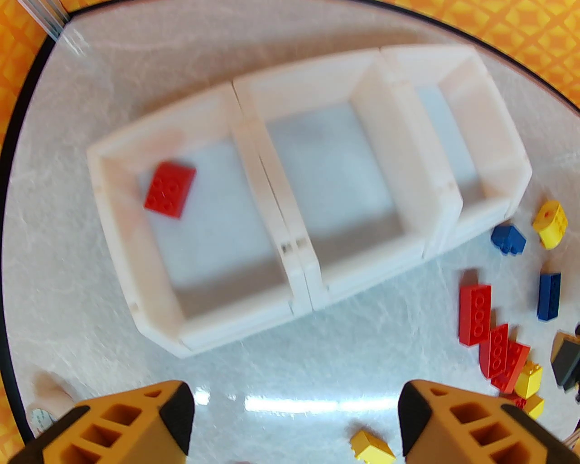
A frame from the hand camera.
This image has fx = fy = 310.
Which direction should a lid resting on the red lego at pixel (x=172, y=181) be shifted in the image to cover the yellow lego at pixel (x=367, y=447) instead, right or left?

right

To line up the gripper with the blue lego at pixel (x=508, y=239), which way, right or left, should the blue lego at pixel (x=508, y=239) be moved in the camera's view?

left

If y increases upward from the bottom of the image, is the y of the yellow lego at pixel (x=367, y=447) minus the y of the blue lego at pixel (x=508, y=239) negative or positive?

negative

If a flashlight at the yellow lego at pixel (x=367, y=447) were aimed straight at the red lego at pixel (x=172, y=181), which way across the photo would its beam point, right or left?

left

If every pixel's y were replaced by height minus y, which side would the blue lego at pixel (x=508, y=239) land on, right or left?

right

Looking from the bottom of the picture upward, is the yellow lego at pixel (x=367, y=447) seen later than the blue lego at pixel (x=508, y=239)?

no

